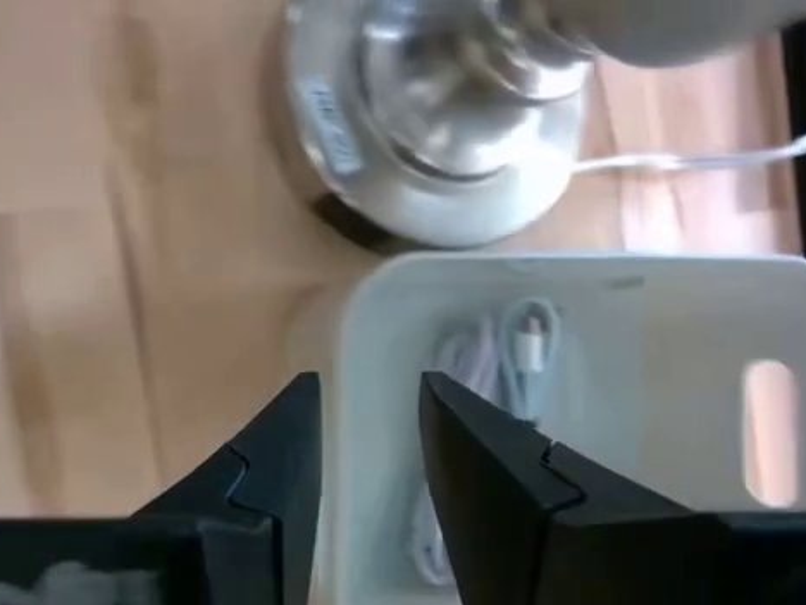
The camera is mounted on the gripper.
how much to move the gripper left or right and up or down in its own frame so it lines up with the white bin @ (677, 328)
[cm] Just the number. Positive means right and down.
(14.5, 4.1)
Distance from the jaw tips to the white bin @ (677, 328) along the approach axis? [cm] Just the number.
13.4
